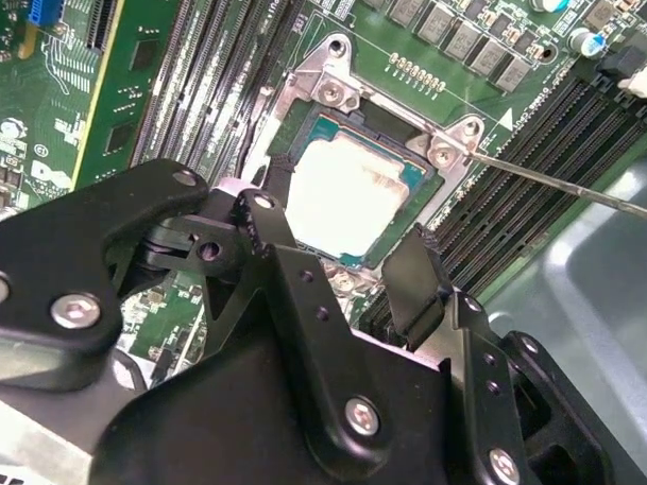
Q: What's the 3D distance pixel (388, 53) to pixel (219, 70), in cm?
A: Estimated: 5.7 centimeters.
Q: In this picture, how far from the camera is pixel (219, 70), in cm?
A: Roughly 14.1 centimeters.
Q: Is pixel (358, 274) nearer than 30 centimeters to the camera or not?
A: Yep.
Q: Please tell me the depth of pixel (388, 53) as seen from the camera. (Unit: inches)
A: About 5.5 inches.
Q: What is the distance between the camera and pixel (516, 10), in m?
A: Depth: 0.130 meters.
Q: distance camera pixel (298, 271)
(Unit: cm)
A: Roughly 8.5 centimeters from the viewpoint.
